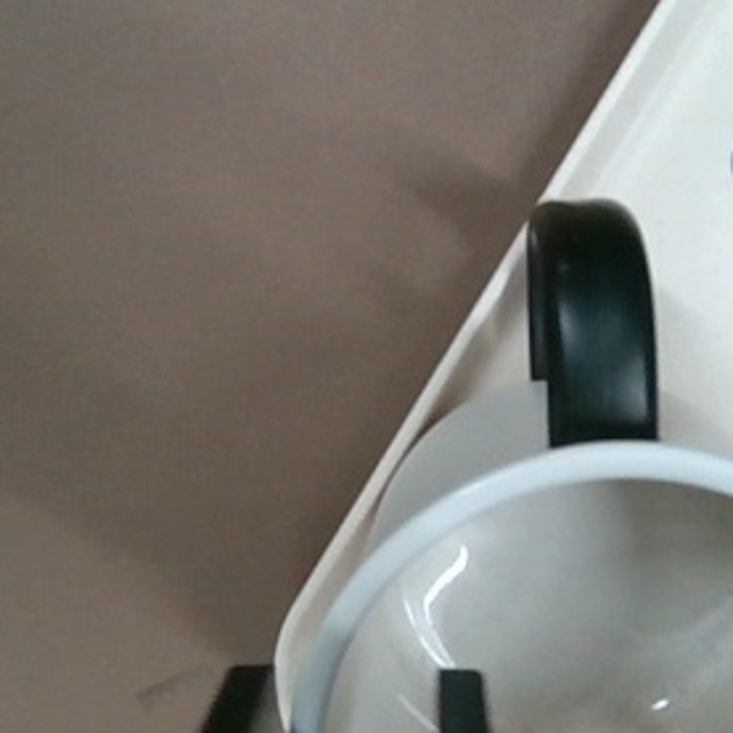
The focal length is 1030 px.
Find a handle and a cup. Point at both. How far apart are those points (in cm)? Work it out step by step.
Handle: at (586, 260), depth ≈ 13.9 cm
Cup: at (686, 636), depth ≈ 22.6 cm
Offset in the image plane ≈ 8.2 cm
Depth offset = 22.6 − 13.9 = 8.7 cm
Distance = √(offset in the image plane² + depth offset²) = √(8.2² + 8.7²) = 12.0 cm
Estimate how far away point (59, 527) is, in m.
0.235
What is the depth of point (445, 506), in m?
0.132
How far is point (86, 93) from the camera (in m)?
0.217
